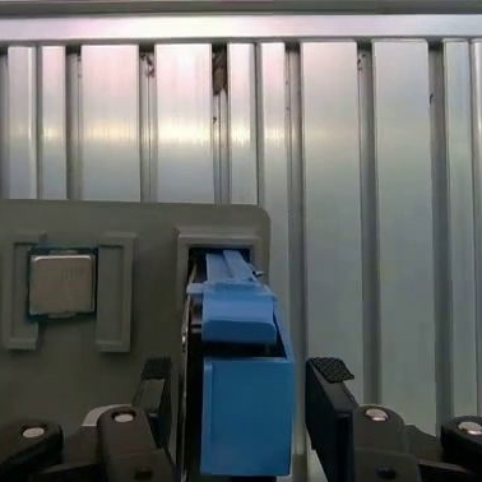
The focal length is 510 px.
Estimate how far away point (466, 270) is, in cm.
27.7
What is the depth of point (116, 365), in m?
0.261
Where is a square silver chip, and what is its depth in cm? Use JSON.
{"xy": [63, 277], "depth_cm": 25.4}
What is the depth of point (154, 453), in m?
0.093
